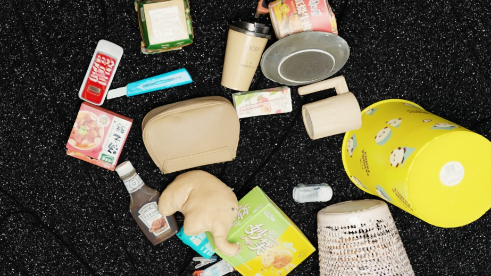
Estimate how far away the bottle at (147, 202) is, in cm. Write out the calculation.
Endpoints: (120, 163), (167, 239)
Physical size: about 19.8 cm
Size in pixels = sqrt((167 - 120)^2 + (239 - 163)^2) = 89 px
Focal length: about 490 px
Depth = focal length * physical size / size in pixels = 490 * 19.8 / 89 = 109.0 cm
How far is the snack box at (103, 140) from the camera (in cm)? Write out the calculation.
Endpoints: (108, 110), (88, 162)
Physical size: about 12.0 cm
Size in pixels = sqrt((108 - 88)^2 + (162 - 110)^2) = 56 px
Depth = focal length * physical size / size in pixels = 490 * 12.0 / 56 = 105.0 cm
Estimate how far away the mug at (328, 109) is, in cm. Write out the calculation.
Endpoints: (302, 116), (358, 101)
Physical size: about 12.5 cm
Size in pixels = sqrt((358 - 302)^2 + (116 - 101)^2) = 58 px
Depth = focal length * physical size / size in pixels = 490 * 12.5 / 58 = 105.6 cm
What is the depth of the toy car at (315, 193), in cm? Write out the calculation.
Endpoints: (292, 193), (333, 192)
Physical size: about 9.3 cm
Size in pixels = sqrt((333 - 292)^2 + (193 - 192)^2) = 41 px
Depth = focal length * physical size / size in pixels = 490 * 9.3 / 41 = 111.1 cm
